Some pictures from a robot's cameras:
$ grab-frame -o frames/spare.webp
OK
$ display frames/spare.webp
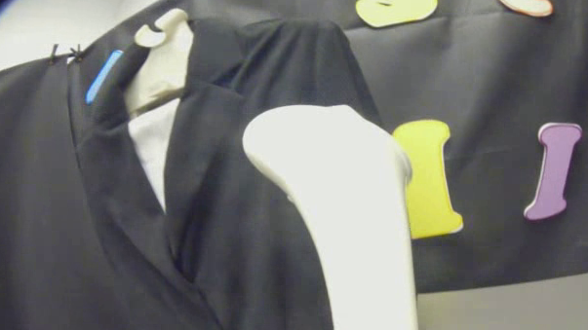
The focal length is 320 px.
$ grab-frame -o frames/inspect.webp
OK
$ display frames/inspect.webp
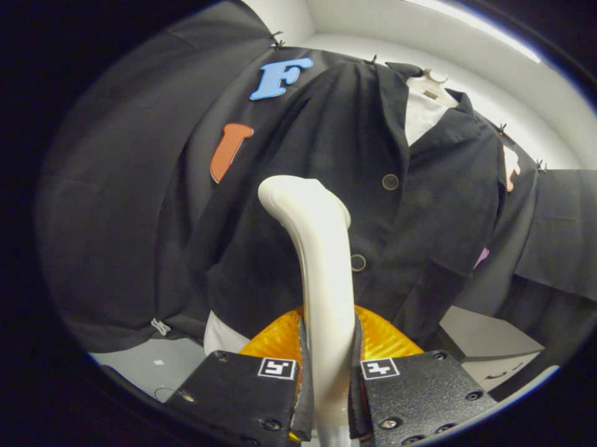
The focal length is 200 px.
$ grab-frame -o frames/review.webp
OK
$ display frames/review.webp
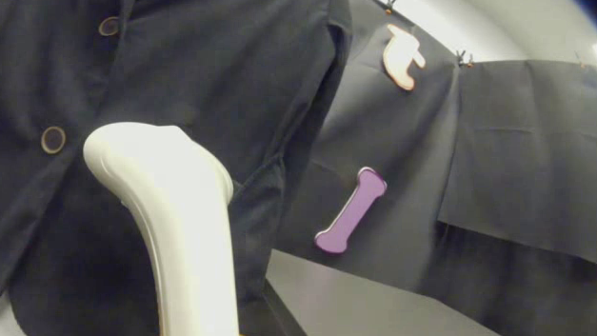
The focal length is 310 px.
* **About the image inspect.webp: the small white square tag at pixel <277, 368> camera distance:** 2.4 in
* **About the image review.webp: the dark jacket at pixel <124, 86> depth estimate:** 8.2 in
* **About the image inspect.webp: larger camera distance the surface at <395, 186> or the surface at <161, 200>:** The surface at <161, 200>
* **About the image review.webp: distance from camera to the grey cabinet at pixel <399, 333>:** 10.9 in
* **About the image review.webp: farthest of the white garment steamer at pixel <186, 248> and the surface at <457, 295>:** The surface at <457, 295>
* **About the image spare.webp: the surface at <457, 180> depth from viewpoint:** 25.8 in
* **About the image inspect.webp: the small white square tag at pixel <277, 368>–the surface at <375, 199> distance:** 8.7 in
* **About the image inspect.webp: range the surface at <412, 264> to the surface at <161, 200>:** 34.3 in
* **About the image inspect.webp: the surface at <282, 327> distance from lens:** 4.1 in
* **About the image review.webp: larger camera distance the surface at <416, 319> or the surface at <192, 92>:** The surface at <416, 319>
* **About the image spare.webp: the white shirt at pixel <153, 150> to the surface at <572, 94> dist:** 33.3 in
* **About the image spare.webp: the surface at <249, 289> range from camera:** 11.9 in
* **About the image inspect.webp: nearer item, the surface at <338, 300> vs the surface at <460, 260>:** The surface at <338, 300>
